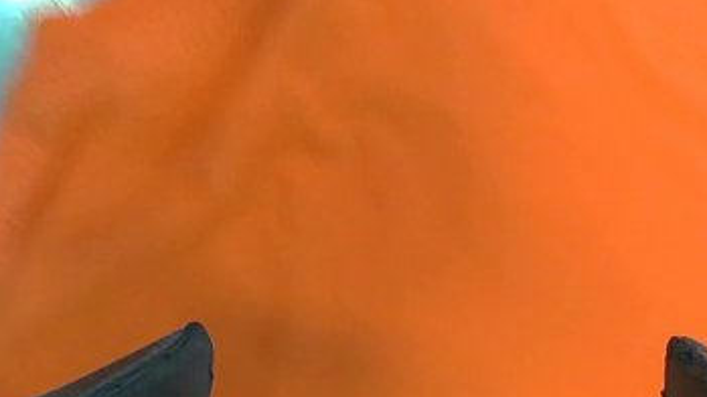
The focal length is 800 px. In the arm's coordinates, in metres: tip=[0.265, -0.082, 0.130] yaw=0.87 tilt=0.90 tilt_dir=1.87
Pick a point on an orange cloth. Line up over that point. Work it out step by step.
Orange cloth: pixel (537, 71)
Spot straight below the gripper: (235, 261)
Offset right in the image ≈ 0.114 m
Offset up in the image ≈ 0.063 m
Image right, in the arm's axes = (cos(yaw), sin(yaw)) = (cos(0.87), sin(0.87)) = (0.645, 0.764)
Image up, in the arm's axes = (-sin(yaw), cos(yaw)) = (-0.764, 0.645)
Move = offset right × image right + offset up × image up = 0.114 × (0.645, 0.764) + 0.063 × (-0.764, 0.645) = (0.025, 0.128) m
New position = tip + move = (0.265, -0.082) + (0.025, 0.128) = (0.290, 0.046) m
Distance to move = √(0.025² + 0.128²) = 0.130 m
Lined up to begin with (within 0.02 m)? 0.130 ≥ 0.02, so no
